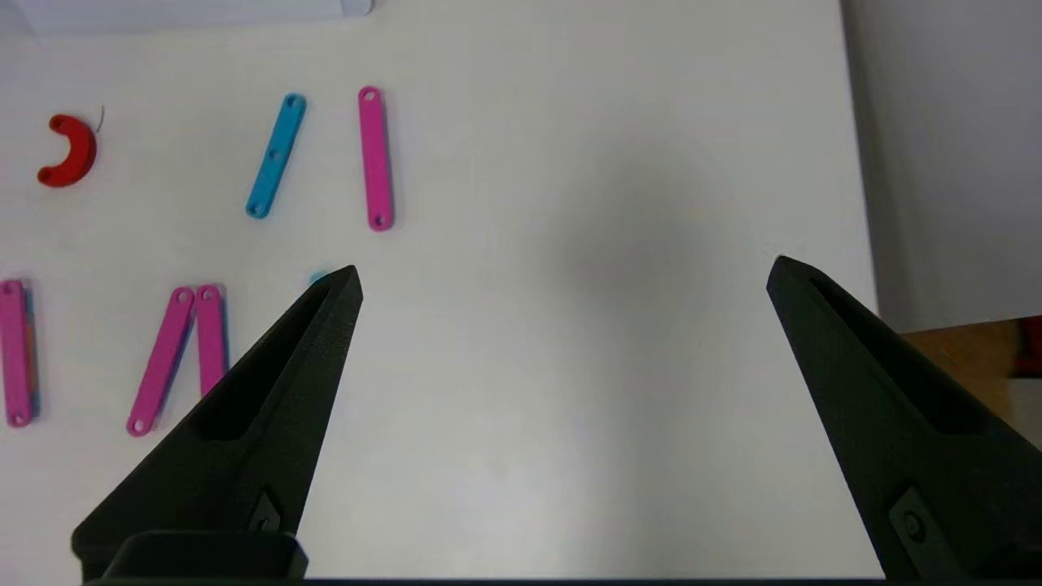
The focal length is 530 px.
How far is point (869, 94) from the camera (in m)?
0.51
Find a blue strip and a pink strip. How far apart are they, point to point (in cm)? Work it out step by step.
Blue strip: at (295, 104), depth ≈ 47.5 cm
Pink strip: at (370, 98), depth ≈ 46.6 cm
Difference in the image plane ≈ 7.1 cm
Depth difference = 47.5 − 46.6 = 0.9 cm
Total distance = √(difference in the image plane² + depth difference²) = √(7.1² + 0.9²) = 7.2 cm
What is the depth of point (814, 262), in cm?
42.9
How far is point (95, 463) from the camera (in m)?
0.44
